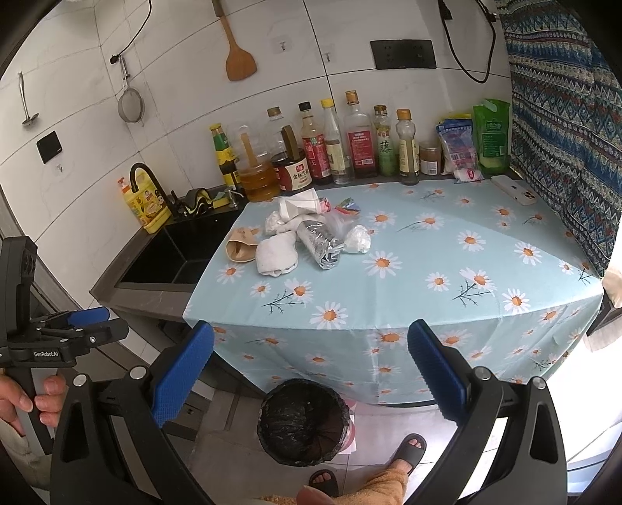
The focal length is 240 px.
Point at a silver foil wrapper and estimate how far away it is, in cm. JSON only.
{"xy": [322, 244], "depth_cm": 39.7}
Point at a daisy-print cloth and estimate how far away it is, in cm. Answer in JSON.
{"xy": [495, 274], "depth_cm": 30.8}
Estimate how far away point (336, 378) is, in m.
0.49
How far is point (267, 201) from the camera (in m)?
0.69
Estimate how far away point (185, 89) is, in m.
0.56
